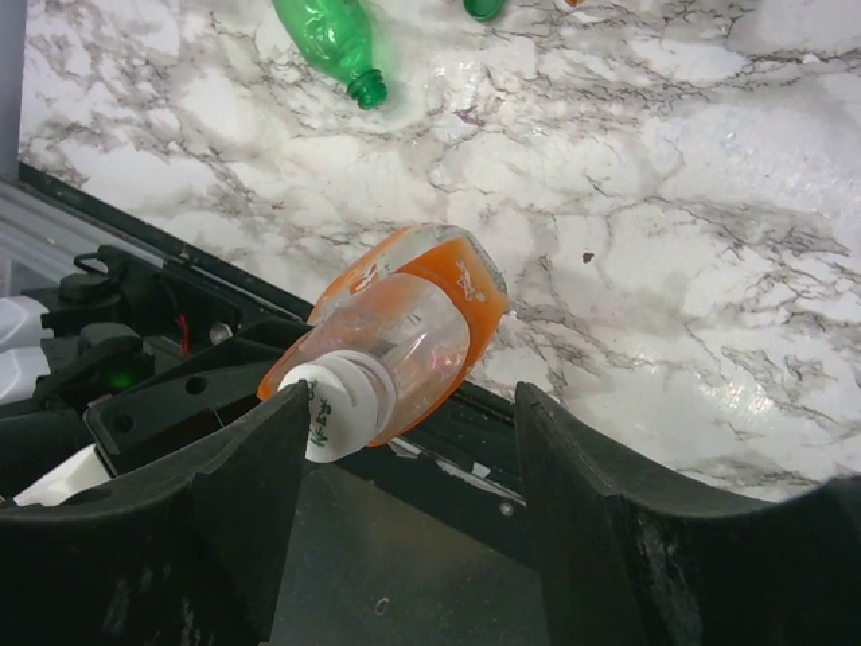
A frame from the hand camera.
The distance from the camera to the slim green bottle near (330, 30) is 39.6cm.
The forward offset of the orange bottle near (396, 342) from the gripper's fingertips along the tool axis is 3.5cm.
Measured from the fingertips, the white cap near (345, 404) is 2.0cm away.
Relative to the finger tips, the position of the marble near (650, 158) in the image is higher.
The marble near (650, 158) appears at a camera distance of 38.4cm.
